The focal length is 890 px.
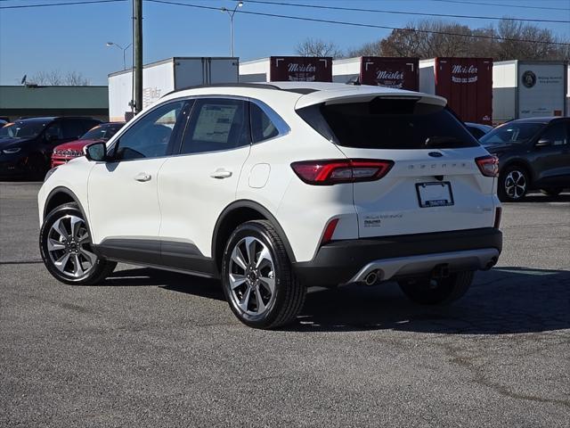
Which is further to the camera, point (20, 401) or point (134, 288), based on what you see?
point (134, 288)

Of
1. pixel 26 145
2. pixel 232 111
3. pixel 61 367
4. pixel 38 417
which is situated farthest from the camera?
pixel 26 145

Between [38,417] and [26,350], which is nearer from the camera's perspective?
[38,417]

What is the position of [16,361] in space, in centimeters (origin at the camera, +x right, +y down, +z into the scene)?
(-169, 93, 562)

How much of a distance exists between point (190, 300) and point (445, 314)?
2.16 m

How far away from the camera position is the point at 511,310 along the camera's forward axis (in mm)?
7105

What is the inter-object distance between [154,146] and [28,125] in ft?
62.5

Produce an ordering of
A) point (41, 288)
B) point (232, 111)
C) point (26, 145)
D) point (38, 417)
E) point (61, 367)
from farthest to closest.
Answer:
point (26, 145)
point (41, 288)
point (232, 111)
point (61, 367)
point (38, 417)

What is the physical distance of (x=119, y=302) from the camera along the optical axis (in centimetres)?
753

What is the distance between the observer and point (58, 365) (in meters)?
5.54

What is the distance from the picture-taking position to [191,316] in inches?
275

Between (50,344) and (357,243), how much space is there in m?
2.20

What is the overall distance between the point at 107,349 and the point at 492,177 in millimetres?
3103

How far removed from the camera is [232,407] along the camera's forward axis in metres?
4.70

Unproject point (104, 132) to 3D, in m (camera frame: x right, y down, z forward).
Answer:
(-4.67, -2.11, 23.03)

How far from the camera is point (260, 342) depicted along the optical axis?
609 centimetres

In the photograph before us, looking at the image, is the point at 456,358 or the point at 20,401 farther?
the point at 456,358

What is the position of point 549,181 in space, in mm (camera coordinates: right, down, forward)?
(5099, -628, 17188)

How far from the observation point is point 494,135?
60.1ft

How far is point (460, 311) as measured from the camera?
7164 millimetres

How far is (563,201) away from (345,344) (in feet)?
41.1

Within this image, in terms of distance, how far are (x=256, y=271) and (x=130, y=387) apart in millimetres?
1607

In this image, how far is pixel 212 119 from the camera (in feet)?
23.2
